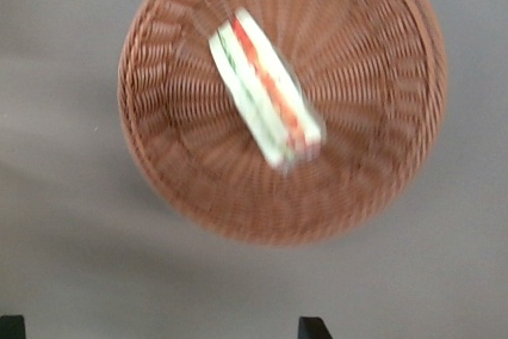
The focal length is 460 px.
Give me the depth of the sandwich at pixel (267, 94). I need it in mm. 373
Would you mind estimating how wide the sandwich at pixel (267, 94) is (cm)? 5.1
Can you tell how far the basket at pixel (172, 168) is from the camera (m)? 0.473
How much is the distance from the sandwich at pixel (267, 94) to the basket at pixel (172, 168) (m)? 0.142
